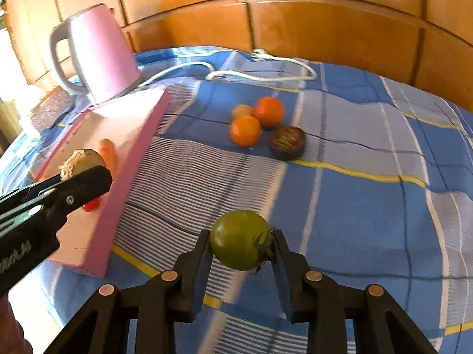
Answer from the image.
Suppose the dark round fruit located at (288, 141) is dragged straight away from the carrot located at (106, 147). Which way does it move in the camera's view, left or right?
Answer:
right
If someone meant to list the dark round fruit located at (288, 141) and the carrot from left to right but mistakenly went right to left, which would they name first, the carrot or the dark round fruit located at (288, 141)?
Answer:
the dark round fruit
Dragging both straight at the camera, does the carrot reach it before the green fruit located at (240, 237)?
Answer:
no
